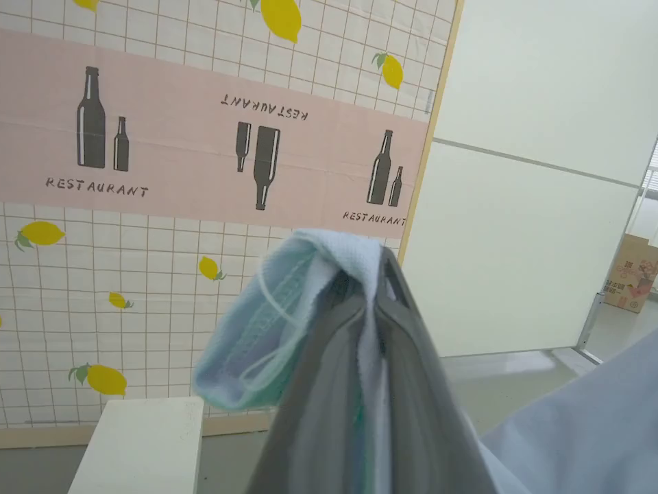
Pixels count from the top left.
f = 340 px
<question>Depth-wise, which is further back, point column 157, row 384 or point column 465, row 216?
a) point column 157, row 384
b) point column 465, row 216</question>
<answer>b</answer>
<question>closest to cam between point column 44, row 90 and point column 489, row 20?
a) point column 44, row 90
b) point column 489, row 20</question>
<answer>a</answer>
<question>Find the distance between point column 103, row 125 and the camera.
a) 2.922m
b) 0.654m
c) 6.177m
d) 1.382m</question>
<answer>b</answer>
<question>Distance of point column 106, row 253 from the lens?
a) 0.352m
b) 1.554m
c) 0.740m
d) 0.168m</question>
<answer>c</answer>
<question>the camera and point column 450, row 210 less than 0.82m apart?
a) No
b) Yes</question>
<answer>a</answer>
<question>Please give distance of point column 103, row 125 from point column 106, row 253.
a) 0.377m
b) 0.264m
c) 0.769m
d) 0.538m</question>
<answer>b</answer>
